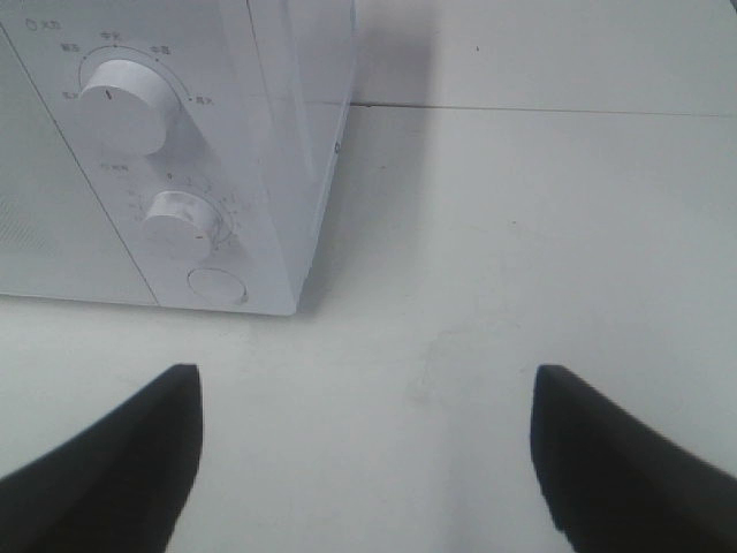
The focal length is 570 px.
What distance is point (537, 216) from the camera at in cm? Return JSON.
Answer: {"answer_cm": 44.9}
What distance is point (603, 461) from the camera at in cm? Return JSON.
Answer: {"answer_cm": 9.2}
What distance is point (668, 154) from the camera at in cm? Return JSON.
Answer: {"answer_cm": 49.0}
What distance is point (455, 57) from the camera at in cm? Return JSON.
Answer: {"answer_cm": 59.7}
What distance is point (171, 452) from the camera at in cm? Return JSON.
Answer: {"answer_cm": 10.1}
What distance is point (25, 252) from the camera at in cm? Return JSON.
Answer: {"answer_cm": 35.8}
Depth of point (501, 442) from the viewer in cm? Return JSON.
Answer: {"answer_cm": 33.2}
